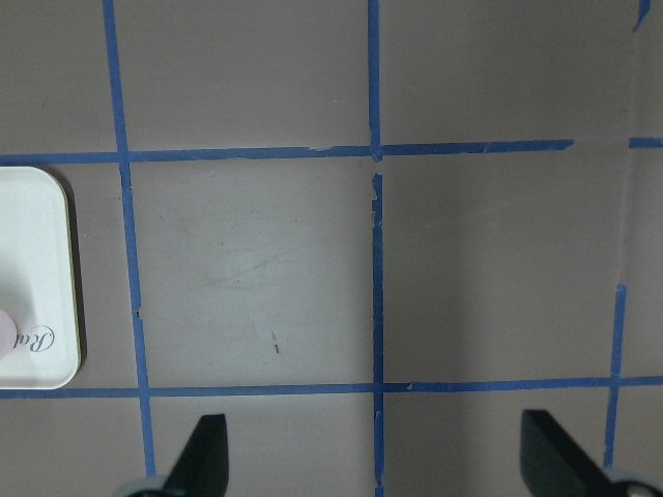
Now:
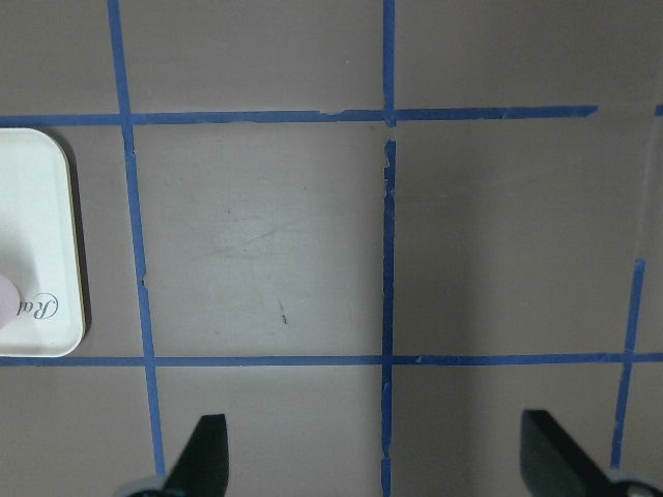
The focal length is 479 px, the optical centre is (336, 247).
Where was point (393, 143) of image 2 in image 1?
[380, 177]
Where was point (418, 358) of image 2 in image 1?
[409, 385]
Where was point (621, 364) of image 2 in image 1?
[608, 389]
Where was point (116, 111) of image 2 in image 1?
[114, 149]
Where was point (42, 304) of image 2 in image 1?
[39, 337]
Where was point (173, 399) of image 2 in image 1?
[167, 430]
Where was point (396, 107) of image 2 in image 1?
[382, 142]
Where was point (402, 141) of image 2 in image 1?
[388, 175]
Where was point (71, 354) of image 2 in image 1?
[66, 386]
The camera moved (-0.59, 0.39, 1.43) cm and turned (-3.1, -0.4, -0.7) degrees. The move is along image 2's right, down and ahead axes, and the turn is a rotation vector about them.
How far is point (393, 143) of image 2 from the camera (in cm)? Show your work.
Match in image 1: (380, 177)
Lens distortion: small
Without the rotation = (380, 177) rotated by (3.1, 0.4, 0.7) degrees = (385, 151)
Shift in x = 385 - 393 = -8 px, too small to triangulate
Depth ≈ 44.0 cm
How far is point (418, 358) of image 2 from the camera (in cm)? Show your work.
Match in image 1: (409, 385)
Lens distortion: small
Without the rotation = (409, 385) rotated by (3.1, 0.4, 0.7) degrees = (410, 358)
Shift in x = 410 - 418 = -8 px, too small to triangulate
Depth ≈ 48.7 cm
